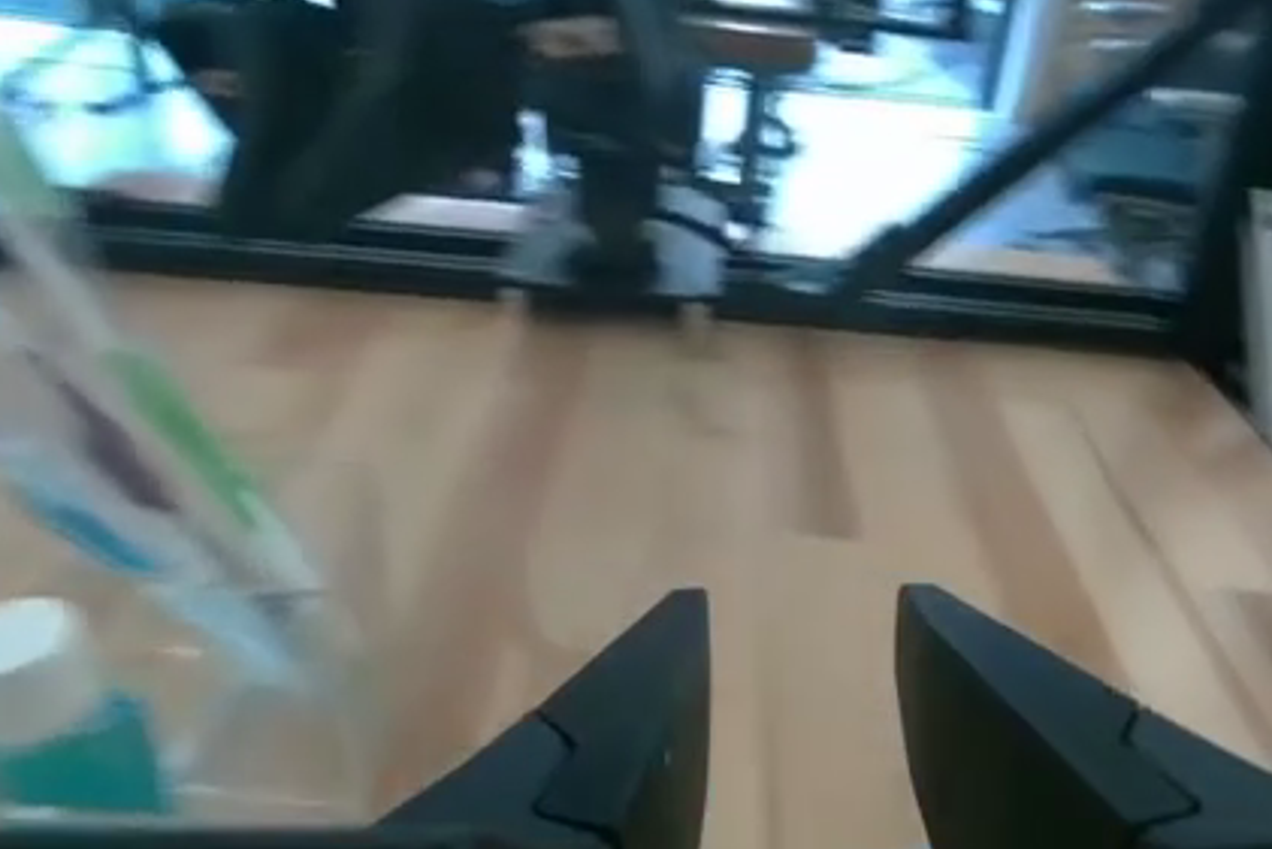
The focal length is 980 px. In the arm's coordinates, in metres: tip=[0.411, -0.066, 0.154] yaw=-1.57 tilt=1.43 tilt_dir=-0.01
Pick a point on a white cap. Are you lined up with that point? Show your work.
White cap: pixel (13, 654)
Where the gripper would land if it went straight down: below the image
Offset right in the image ~ -0.142 m
Offset up in the image ~ 0.058 m
Image right, in the arm's axes = (cos(yaw), sin(yaw)) = (cos(-1.57), sin(-1.57)) = (0.001, -1.000)
Image up, in the arm's axes = (-sin(yaw), cos(yaw)) = (1.000, 0.001)
Move = offset right * image right + offset up * image up = -0.142 * (0.001, -1.000) + 0.058 * (1.000, 0.001) = (0.058, 0.142) m
New position = tip + move = (0.411, -0.066) + (0.058, 0.142) = (0.469, 0.076) m
Distance to move = sqrt(0.058**2 + 0.142**2) = 0.153 m
Lined up (within 0.02 m)? 0.153 >= 0.02, so no
